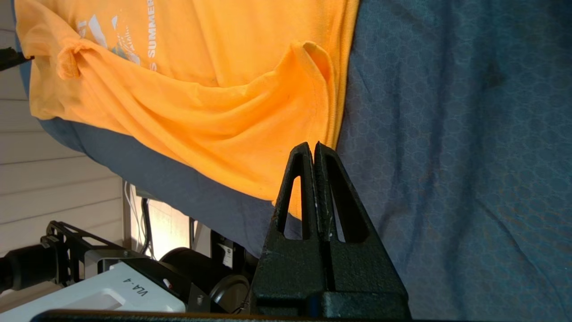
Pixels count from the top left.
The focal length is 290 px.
| 3D distance between the spot at (23, 108) and the spot at (110, 236) | 69.5 centimetres |
| the spot at (244, 151) or the spot at (110, 236) in front | the spot at (244, 151) |
| depth order the spot at (457, 85) vs the spot at (272, 308) - farther | the spot at (457, 85) |
| the spot at (446, 166) range from camera | 16.7 centimetres |
